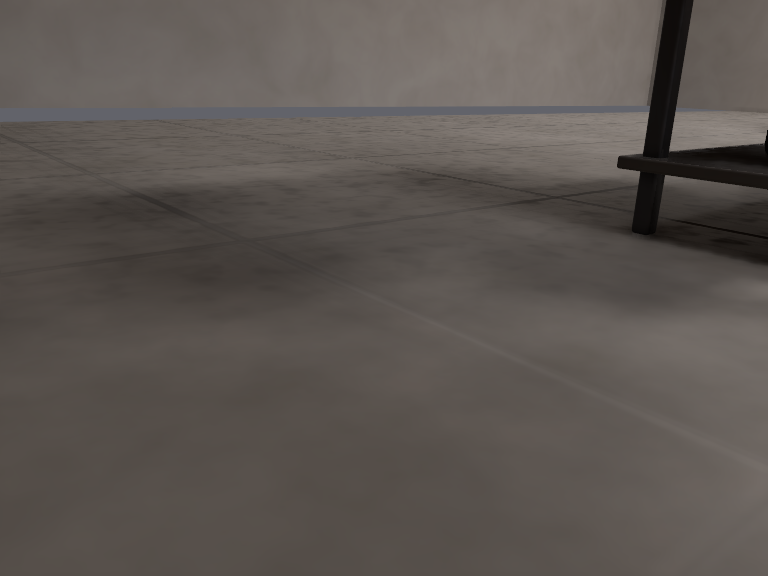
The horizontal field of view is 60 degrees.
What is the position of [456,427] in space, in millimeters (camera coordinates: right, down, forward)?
(49, 95, 449)

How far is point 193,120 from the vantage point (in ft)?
9.79

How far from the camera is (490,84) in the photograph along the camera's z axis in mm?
5508

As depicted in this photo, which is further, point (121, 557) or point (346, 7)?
point (346, 7)

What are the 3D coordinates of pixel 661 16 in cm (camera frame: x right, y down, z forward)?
(285.5, -279.3, 679.4)

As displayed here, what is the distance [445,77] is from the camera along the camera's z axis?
5.17 metres

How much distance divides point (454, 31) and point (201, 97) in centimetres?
216.3

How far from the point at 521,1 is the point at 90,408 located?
18.896 ft

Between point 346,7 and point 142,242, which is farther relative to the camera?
point 346,7

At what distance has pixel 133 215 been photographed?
1.05m

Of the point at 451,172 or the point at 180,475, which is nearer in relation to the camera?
the point at 180,475

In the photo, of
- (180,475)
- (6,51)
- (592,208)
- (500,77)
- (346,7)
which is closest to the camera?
(180,475)

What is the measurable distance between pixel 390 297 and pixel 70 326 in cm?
31.1

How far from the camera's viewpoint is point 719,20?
636.9 centimetres

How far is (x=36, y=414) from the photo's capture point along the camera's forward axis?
447mm

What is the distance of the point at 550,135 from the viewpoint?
9.326 feet

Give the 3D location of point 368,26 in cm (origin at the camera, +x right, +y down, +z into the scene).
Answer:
(-10.8, -182.4, 460.5)

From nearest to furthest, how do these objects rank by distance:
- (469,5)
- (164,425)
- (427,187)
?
(164,425) → (427,187) → (469,5)

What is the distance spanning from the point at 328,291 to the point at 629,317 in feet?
1.03

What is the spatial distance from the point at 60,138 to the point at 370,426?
2012 millimetres

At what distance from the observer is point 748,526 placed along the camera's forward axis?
358mm

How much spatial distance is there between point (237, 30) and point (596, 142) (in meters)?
2.45

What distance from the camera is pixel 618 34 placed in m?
6.44
